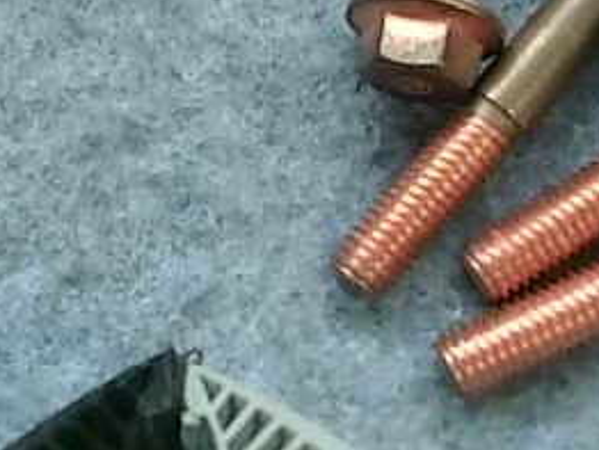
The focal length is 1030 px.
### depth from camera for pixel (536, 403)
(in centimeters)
Maybe 17.8 cm.

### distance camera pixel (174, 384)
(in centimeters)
Approximately 12.9 cm.

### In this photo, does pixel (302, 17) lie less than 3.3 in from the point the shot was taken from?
no

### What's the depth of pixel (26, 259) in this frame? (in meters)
Its depth is about 0.181 m.

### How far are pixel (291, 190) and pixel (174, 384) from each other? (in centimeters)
The distance is about 6.2 cm.

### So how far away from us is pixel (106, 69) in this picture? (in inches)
About 7.4 in from the camera.

